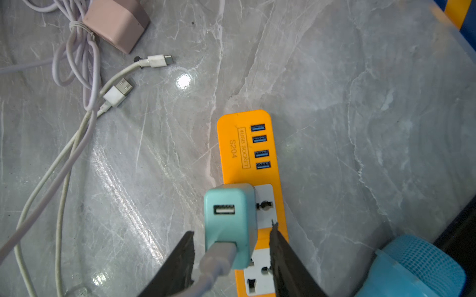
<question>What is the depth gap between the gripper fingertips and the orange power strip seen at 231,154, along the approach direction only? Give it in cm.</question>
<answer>6.5 cm</answer>
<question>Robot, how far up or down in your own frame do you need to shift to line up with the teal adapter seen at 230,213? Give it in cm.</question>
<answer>1.2 cm up</answer>
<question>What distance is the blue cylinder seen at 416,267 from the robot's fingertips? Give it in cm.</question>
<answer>15.4 cm</answer>
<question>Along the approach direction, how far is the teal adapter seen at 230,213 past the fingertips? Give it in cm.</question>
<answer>0.7 cm</answer>
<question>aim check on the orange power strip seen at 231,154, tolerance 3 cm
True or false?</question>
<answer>true</answer>
